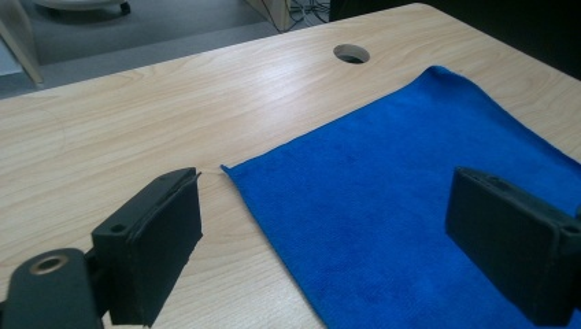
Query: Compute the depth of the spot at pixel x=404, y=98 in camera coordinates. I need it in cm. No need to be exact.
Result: 34 centimeters
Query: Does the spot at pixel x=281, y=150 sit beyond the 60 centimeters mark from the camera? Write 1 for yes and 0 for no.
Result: 0
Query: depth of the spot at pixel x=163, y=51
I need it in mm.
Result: 1362 millimeters
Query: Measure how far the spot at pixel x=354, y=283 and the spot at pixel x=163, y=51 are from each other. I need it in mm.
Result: 1451 millimeters
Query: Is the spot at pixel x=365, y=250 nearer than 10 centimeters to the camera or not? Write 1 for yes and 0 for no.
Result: 0
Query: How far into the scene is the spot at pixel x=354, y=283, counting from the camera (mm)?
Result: 200 millimeters
